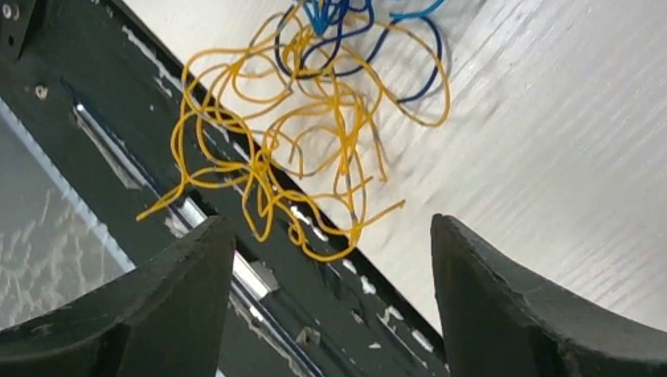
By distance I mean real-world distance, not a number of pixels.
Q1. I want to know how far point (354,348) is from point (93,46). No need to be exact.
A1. 9 inches

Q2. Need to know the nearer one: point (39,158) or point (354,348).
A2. point (354,348)

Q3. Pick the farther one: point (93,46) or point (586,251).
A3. point (93,46)

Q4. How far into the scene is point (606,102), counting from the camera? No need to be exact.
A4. 8 inches

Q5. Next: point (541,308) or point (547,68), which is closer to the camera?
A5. point (541,308)

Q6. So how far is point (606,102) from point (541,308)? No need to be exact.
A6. 5 inches

